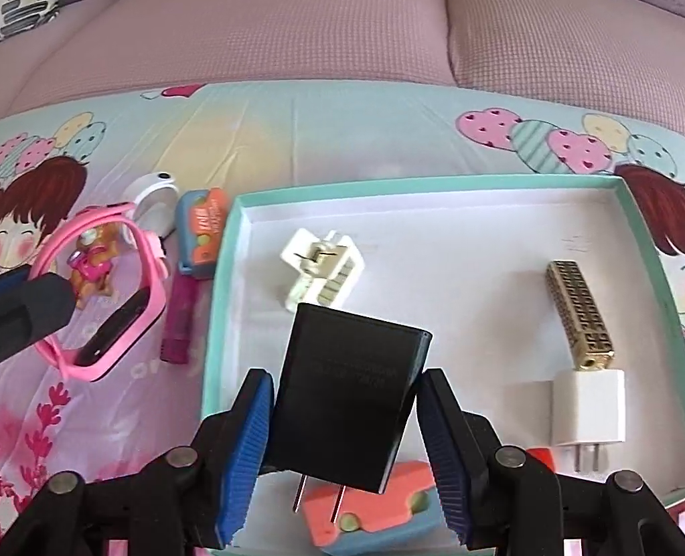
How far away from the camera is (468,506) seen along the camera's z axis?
0.227 ft

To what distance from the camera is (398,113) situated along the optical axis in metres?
0.347

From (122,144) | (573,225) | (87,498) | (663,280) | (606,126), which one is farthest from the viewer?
(122,144)

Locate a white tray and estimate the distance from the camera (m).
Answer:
(467,228), 0.278 m

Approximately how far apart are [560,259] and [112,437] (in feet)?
1.082

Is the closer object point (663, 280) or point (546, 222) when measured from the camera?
point (663, 280)

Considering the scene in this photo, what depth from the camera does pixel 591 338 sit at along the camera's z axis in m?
0.192

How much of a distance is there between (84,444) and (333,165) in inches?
11.14

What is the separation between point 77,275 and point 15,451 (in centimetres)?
15.3

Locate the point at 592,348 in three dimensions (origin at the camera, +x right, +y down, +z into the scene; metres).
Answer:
(0.133, 0.038, 0.187)

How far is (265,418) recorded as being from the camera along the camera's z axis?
0.360 feet

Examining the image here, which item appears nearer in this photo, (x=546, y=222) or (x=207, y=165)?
(x=546, y=222)

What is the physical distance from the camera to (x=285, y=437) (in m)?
0.114

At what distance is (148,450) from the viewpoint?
0.226 m

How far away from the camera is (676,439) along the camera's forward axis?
183mm

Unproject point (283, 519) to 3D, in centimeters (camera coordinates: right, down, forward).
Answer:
(-3.3, 13.5, 20.1)

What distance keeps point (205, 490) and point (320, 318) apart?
0.201ft

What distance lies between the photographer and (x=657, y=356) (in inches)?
8.39
